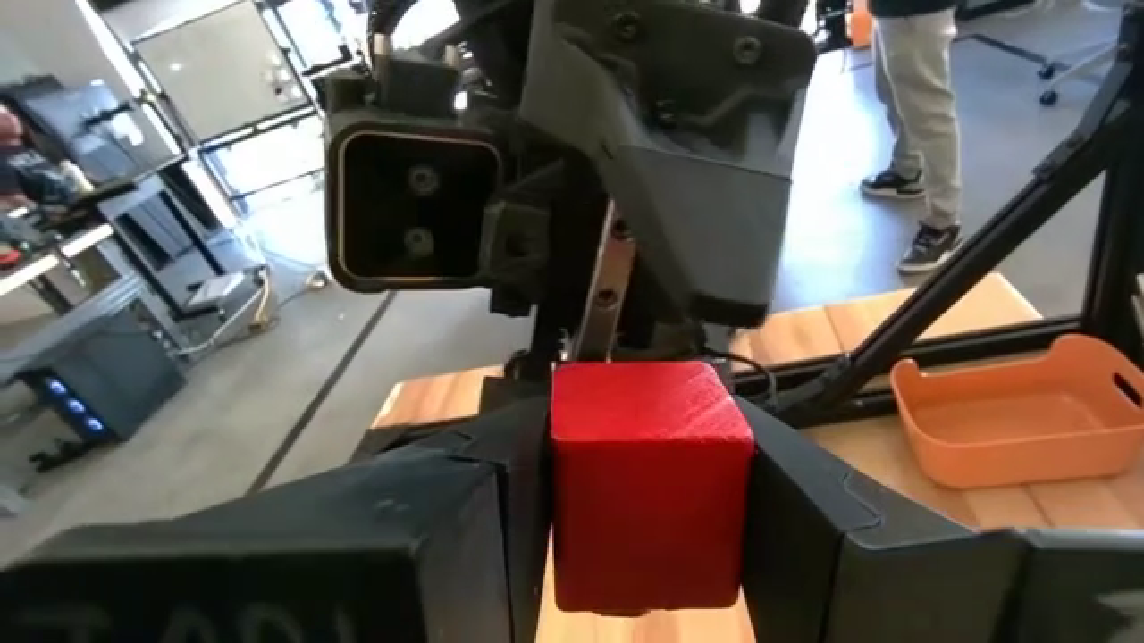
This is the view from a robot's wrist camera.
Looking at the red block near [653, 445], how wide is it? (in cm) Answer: 2.8 centimetres
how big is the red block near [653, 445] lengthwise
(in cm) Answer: 4.0 centimetres
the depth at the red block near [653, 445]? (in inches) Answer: 3.3 inches
